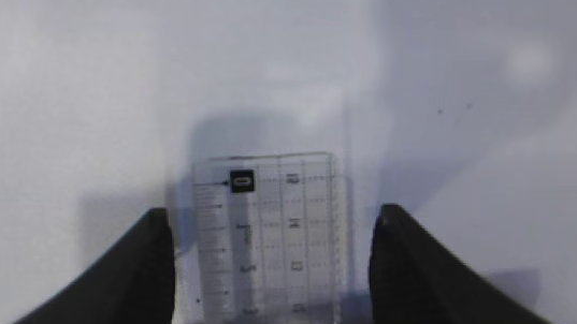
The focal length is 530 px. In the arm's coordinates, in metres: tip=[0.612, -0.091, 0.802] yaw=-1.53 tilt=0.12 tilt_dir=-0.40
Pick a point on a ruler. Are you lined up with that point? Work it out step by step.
Ruler: pixel (265, 208)
Spot straight below the gripper: (271, 220)
Gap right in the image: about -0.002 m
Gap up in the image: about 0.003 m
Image right, in the arm's axes = (cos(yaw), sin(yaw)) = (cos(-1.53), sin(-1.53)) = (0.041, -0.999)
Image up, in the arm's axes = (-sin(yaw), cos(yaw)) = (0.999, 0.041)
Move = gap right * image right + gap up * image up = -0.002 * (0.041, -0.999) + 0.003 * (0.999, 0.041) = (0.003, 0.002) m
Target = tip + move = (0.612, -0.091) + (0.003, 0.002) = (0.615, -0.089) m
Length of the move = sqrt(0.003^2 + 0.002^2) = 0.004 m
Lined up (within 0.02 m)? 0.004 < 0.02, so yes
